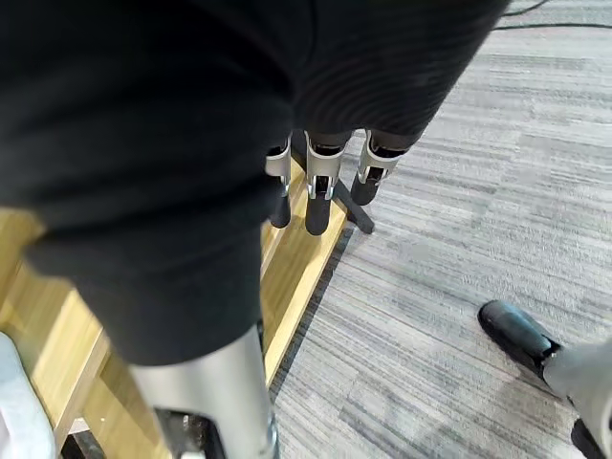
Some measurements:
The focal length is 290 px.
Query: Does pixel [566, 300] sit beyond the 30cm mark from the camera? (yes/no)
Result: yes
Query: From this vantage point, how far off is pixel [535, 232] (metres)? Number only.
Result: 0.50
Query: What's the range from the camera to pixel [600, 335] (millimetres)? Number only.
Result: 429
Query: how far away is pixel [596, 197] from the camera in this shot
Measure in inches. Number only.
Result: 19
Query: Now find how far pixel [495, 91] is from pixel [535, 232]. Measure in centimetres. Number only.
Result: 31
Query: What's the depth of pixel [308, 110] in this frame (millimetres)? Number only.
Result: 64
